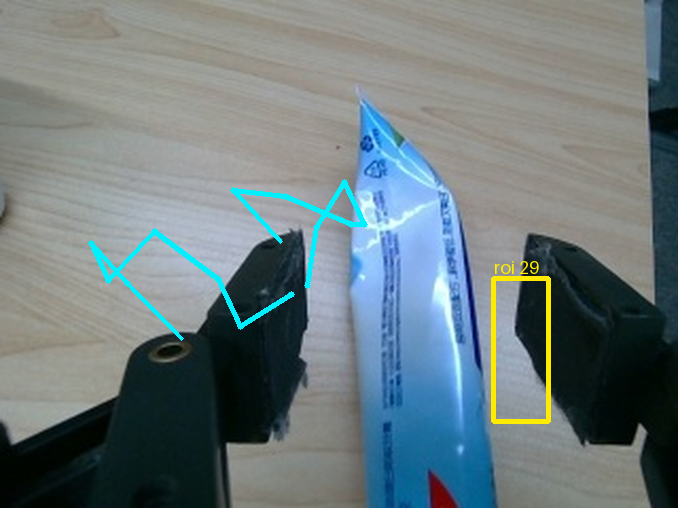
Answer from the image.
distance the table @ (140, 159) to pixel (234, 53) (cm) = 8.1
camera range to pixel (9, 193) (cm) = 21.4
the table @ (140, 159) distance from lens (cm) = 22.4
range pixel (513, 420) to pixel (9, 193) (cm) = 23.4
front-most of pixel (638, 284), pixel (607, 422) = pixel (607, 422)
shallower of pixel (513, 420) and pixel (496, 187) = pixel (513, 420)
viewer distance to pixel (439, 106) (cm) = 24.1
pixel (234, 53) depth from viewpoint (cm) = 25.7
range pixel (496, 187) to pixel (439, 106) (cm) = 5.6
